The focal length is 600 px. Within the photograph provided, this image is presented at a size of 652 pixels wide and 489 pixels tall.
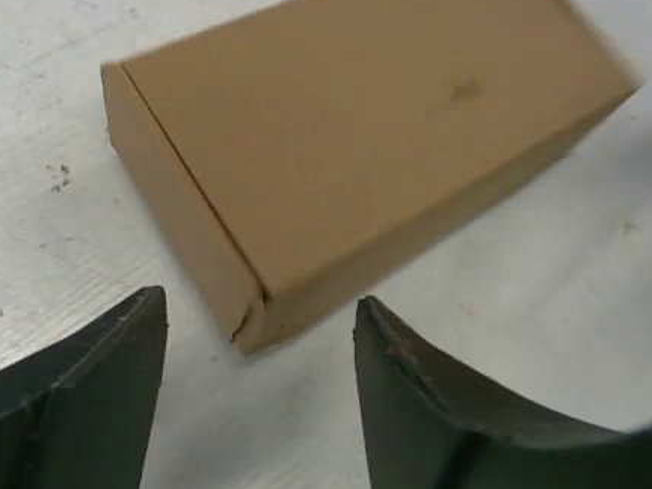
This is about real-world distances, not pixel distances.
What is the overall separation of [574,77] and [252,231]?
0.480 feet

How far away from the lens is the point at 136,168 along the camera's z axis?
21.4cm

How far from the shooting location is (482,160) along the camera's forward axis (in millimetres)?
209

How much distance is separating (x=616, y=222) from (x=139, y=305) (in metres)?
0.252

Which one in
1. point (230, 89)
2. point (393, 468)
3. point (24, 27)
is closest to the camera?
point (393, 468)

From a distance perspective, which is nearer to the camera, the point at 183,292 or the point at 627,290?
the point at 183,292

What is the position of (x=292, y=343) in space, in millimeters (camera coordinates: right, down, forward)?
(-14, 39, 236)

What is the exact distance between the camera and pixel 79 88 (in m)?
0.235

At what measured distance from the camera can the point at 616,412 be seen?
27.3cm

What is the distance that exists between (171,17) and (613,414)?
262 mm

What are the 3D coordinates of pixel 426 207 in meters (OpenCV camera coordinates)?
(0.032, -0.012, 0.197)

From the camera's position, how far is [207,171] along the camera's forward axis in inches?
6.98

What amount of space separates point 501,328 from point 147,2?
21.1 centimetres

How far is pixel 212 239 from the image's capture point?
0.180 meters

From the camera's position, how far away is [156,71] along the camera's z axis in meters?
0.183

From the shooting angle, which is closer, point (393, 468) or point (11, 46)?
point (393, 468)

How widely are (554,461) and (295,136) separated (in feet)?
0.514

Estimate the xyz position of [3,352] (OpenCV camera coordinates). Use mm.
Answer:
(-115, 39, 203)

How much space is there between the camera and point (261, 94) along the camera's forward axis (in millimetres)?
191

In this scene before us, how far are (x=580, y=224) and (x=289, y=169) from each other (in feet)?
0.562

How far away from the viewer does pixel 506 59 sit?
0.229m

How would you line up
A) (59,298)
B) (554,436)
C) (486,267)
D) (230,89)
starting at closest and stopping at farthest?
(554,436) < (230,89) < (59,298) < (486,267)

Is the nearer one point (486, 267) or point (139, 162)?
point (139, 162)
